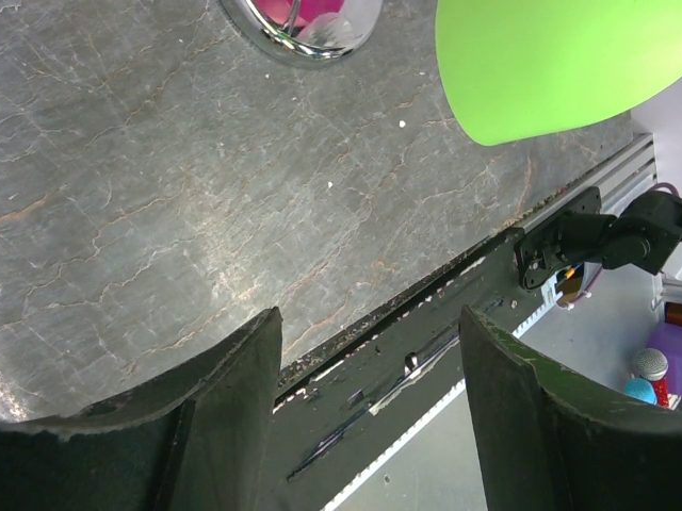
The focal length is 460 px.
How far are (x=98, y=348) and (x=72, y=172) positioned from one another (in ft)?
0.36

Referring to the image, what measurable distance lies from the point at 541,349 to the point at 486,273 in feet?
0.55

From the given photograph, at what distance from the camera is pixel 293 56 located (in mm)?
355

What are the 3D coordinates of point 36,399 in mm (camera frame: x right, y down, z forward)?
(-183, 87, 291)

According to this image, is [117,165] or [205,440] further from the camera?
[117,165]

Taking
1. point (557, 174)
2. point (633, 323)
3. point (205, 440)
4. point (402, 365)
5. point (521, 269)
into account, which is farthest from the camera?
point (633, 323)

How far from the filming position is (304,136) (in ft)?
1.22

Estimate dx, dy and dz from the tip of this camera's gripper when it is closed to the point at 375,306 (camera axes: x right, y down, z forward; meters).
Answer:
(0.023, 0.028, 0.282)

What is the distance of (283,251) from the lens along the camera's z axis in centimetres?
37.3

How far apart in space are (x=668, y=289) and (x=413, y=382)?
2.082ft

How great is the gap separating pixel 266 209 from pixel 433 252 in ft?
0.61

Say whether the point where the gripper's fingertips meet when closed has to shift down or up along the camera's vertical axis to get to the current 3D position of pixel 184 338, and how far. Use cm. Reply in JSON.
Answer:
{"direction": "down", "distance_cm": 4.0}

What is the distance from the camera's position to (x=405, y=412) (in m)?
0.46

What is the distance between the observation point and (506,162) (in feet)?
1.70

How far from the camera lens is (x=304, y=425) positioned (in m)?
0.40

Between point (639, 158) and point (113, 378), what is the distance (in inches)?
30.70

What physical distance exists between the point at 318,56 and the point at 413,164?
0.14 m

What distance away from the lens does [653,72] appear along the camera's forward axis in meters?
0.17

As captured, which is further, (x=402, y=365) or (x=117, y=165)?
(x=402, y=365)

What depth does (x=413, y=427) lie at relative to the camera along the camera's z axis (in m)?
0.47

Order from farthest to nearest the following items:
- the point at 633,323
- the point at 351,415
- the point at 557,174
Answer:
1. the point at 633,323
2. the point at 557,174
3. the point at 351,415

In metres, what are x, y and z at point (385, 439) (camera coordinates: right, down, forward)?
(0.044, 0.181, 0.450)

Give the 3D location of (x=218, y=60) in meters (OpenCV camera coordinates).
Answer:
(-0.085, -0.137, 0.329)

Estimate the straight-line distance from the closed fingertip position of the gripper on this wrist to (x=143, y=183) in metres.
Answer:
0.22

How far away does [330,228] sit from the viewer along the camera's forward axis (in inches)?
15.54

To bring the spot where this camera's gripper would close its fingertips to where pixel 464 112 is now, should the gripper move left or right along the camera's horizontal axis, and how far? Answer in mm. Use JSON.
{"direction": "right", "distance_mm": 47}

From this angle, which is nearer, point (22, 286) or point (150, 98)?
point (22, 286)
